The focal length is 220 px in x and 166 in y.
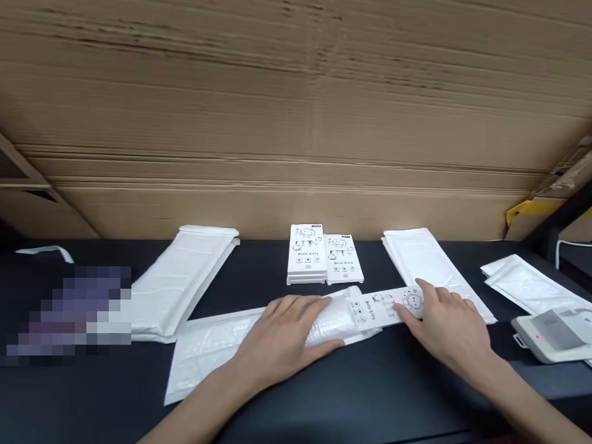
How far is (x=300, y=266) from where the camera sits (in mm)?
389

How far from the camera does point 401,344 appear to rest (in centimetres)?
29.9

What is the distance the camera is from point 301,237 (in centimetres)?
45.6

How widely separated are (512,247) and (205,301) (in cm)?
73.1

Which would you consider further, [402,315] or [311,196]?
[311,196]

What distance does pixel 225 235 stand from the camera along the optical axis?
48.1 cm

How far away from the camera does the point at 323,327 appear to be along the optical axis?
310 mm

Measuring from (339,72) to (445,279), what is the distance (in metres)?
0.46

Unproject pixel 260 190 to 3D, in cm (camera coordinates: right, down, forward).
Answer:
(-6.4, -7.8, 44.9)

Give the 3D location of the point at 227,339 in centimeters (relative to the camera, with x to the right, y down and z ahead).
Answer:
(-8.6, 20.6, 32.5)

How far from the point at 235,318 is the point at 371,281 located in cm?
28.3

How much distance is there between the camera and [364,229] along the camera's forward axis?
500mm

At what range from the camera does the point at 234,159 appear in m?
0.41

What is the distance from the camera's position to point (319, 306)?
303mm

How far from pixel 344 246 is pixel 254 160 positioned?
276 mm

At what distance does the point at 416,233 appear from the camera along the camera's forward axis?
0.46m

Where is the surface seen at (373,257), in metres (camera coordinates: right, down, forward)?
(0.187, 0.114, 0.512)

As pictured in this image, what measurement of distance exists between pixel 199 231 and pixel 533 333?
60.9 cm

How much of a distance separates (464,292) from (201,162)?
0.53 m
